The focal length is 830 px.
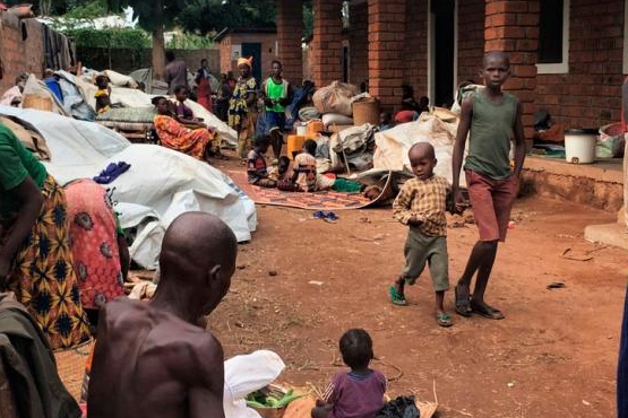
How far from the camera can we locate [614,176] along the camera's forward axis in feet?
26.4

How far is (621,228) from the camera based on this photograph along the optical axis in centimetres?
716

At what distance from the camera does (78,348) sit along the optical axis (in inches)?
176

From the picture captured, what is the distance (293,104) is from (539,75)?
5.08 meters

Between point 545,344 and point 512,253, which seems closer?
point 545,344

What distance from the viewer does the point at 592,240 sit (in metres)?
7.30

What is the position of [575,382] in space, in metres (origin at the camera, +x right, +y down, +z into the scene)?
(1.35, 0.90, 4.28)

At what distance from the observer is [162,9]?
21026 mm

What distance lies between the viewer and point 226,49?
26764 mm

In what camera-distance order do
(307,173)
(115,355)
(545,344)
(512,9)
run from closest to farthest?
1. (115,355)
2. (545,344)
3. (512,9)
4. (307,173)

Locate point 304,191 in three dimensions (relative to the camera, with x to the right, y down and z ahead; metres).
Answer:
(-0.11, -0.22, 10.41)

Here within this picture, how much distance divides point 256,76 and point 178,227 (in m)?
25.6

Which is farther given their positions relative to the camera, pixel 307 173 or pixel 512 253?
pixel 307 173

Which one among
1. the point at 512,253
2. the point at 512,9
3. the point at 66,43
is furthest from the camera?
the point at 66,43

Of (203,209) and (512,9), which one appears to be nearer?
(203,209)

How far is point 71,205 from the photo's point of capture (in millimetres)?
4746

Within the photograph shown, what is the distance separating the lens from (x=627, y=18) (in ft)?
31.7

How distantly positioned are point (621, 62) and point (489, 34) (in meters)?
1.87

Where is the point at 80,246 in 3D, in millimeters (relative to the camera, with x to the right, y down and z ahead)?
(-1358, 221, 4777)

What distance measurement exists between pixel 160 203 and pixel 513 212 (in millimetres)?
3697

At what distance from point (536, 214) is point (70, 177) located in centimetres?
466

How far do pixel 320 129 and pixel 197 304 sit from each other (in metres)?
10.9

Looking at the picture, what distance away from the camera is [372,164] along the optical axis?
10674mm
